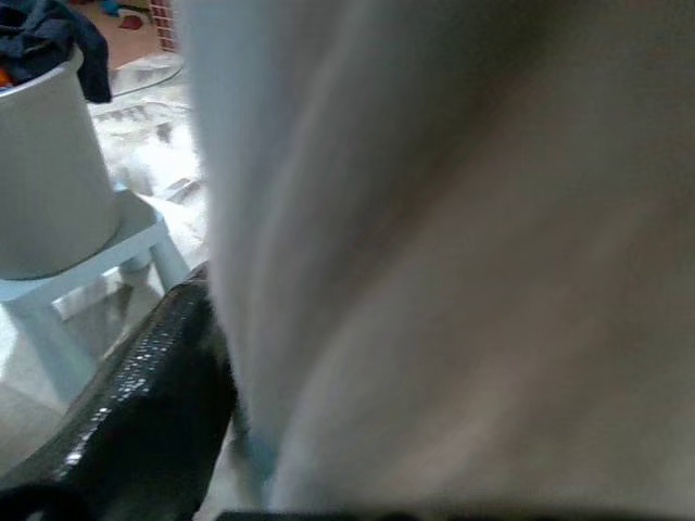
how far away is pixel column 159, row 272 from the camera in this shot
Give it in cm. Spell it out.
Answer: Ninety-four centimetres.
What's the depth to pixel column 258, row 422? Give it in cm. Spell it out.
Answer: Six centimetres.
How much farther from the viewer is pixel column 137, row 210 than pixel column 34, row 87? Give it in cm. Spell it out.
Answer: Twenty-six centimetres.
I'd like to know the distance between pixel column 257, row 431 and pixel column 34, row 87. Give it in cm. Spell it out.
Answer: Seventy-two centimetres.
Give the 3D distance separating pixel column 137, row 210 and pixel column 258, row 422. Give it in cm. Spell it out.
Answer: Eighty-nine centimetres.
Compared with pixel column 166, row 268, is pixel column 257, row 431 closer to the camera? (yes/no)
Answer: Yes.
How much distance lies between pixel column 159, row 272 and pixel column 39, row 417, point to point? Give it in cm. Spell it out.
Answer: Thirty-five centimetres.
